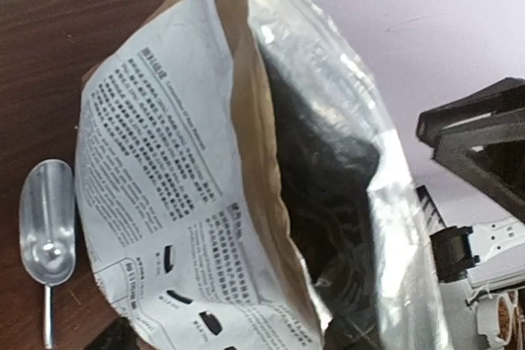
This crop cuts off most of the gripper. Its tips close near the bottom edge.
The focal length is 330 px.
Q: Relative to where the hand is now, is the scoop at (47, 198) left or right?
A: left
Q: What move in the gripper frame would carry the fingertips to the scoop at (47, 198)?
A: Left by 6.5 inches, then down by 2.1 inches, then forward by 6.7 inches
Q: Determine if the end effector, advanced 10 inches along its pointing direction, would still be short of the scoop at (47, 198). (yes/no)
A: No
